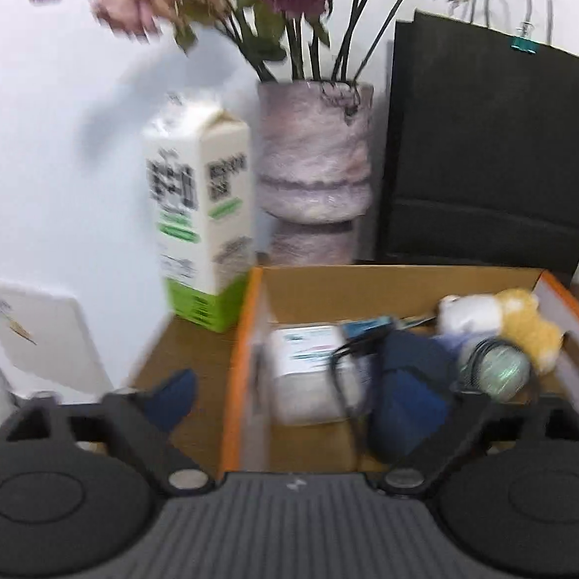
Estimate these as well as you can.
<question>How wide is the milk carton at (x=196, y=144), for grasping purposes?
A) 5.7 centimeters
B) 16.6 centimeters
C) 3.3 centimeters
D) 9.7 centimeters</question>
<answer>D)</answer>
<question>Find the real distance, not the image one, between the flower vase at (x=314, y=169) and the milk carton at (x=196, y=144).
A) 19.5 centimeters
B) 29.9 centimeters
C) 8.3 centimeters
D) 12.7 centimeters</question>
<answer>D)</answer>
<question>Seen from the camera, which is farther off, the flower vase at (x=314, y=169) or the milk carton at (x=196, y=144)?
A) the flower vase
B) the milk carton</question>
<answer>A)</answer>
